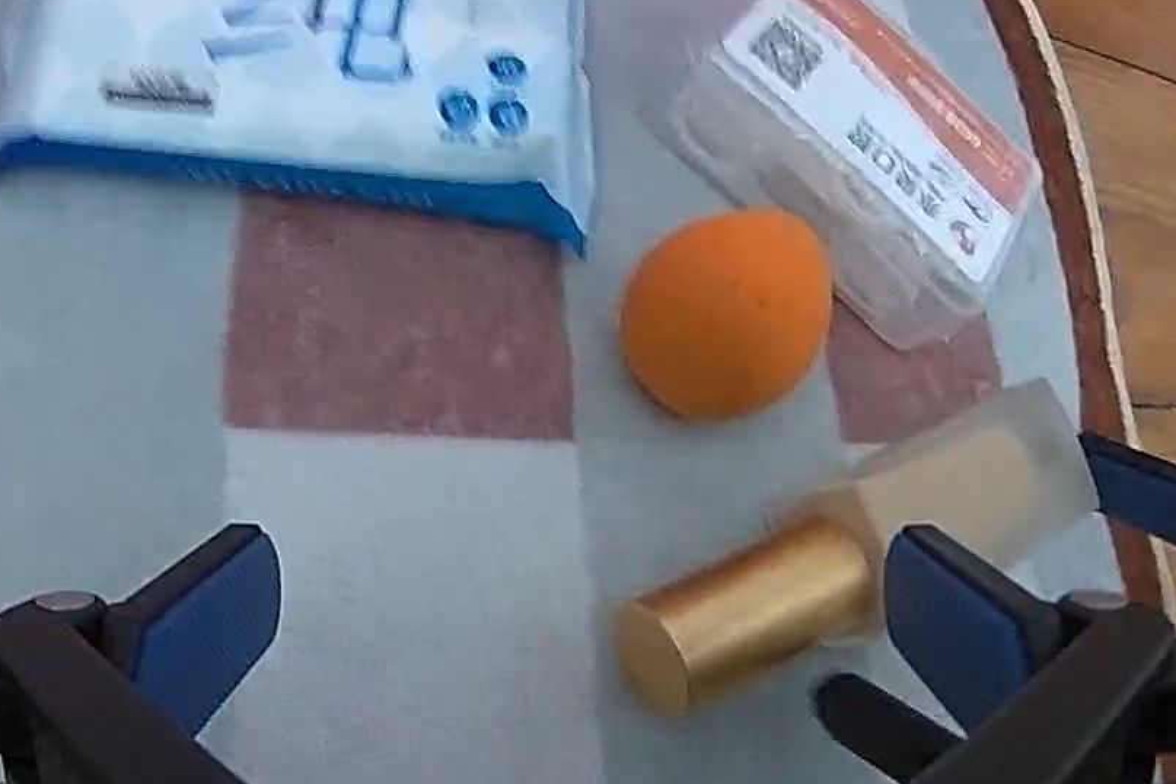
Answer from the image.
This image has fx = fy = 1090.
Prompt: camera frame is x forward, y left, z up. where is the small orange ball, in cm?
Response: (20.1, -2.9, -0.4)

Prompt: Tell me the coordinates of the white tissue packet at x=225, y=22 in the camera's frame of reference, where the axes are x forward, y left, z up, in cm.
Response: (20.0, 6.7, 5.2)

